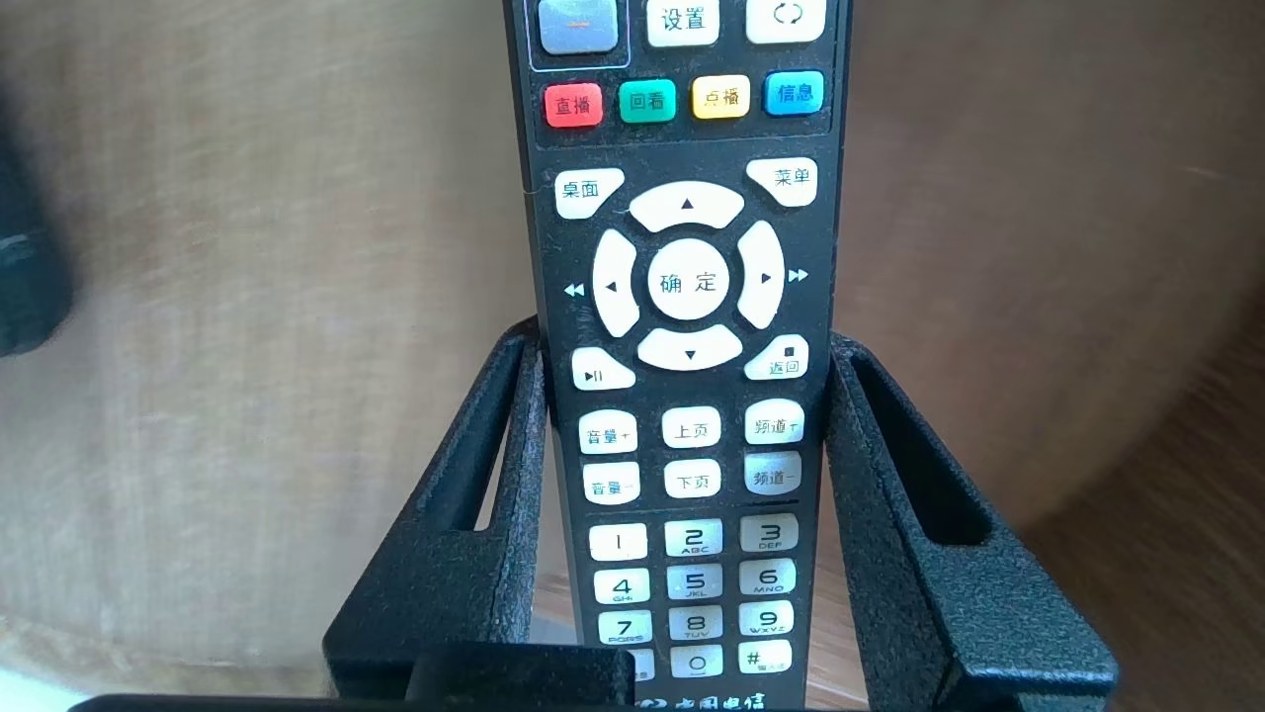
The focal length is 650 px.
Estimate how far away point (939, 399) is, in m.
0.245
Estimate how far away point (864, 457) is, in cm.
8.9
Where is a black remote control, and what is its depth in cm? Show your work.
Location: (683, 247)
Edge pixels: (548, 354), (826, 354)
Span in pixels = 826 - 548 = 278 px
Real span ~ 4.5 cm
Distance = focal length * real span / span in pixels = 650 * 4.5 / 278 = 10.5 cm
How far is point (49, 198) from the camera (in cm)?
13.2
